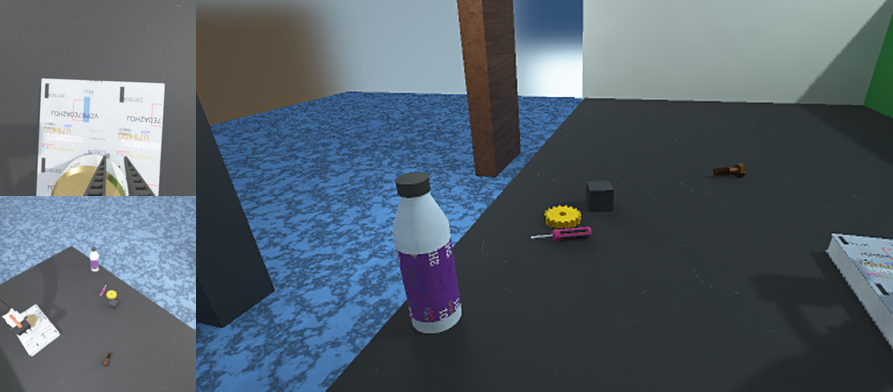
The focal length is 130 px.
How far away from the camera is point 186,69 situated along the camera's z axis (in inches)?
6.57

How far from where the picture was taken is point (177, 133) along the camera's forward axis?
0.170m

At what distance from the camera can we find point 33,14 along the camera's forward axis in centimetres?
21.0

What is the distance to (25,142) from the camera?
214 mm

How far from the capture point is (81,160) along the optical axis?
0.489 ft

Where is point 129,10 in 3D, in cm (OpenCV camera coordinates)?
(4.7, -12.8, 18.1)

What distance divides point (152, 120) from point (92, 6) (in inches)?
7.38

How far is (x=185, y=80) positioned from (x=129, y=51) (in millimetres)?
90

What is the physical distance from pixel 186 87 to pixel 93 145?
0.496 ft

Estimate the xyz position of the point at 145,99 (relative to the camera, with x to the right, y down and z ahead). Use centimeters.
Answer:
(6.0, 0.2, 15.2)

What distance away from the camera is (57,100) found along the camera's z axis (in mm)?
174

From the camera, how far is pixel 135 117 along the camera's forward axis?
0.155 metres

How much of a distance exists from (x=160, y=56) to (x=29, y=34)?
8.17 inches

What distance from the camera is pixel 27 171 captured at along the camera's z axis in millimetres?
214

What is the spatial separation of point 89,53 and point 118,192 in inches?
7.06

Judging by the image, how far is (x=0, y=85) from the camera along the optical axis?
8.73 inches

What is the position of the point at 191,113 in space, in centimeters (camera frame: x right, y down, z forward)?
(13.2, 2.2, 16.6)
